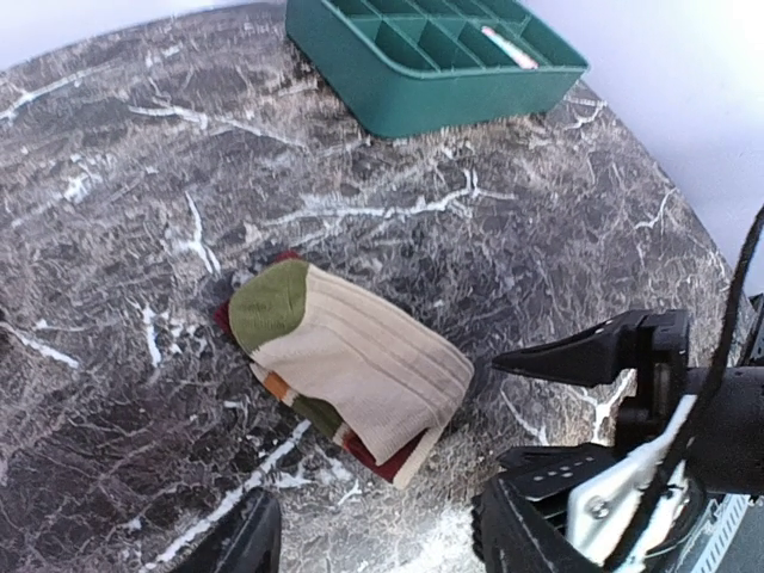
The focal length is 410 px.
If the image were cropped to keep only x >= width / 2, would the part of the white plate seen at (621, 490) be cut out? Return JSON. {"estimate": "no"}
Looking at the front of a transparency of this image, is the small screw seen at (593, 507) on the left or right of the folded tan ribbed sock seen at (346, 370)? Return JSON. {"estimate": "right"}
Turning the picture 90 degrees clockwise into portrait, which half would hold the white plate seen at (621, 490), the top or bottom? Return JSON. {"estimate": "bottom"}
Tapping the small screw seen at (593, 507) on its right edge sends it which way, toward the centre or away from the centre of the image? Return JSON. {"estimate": "toward the centre"}
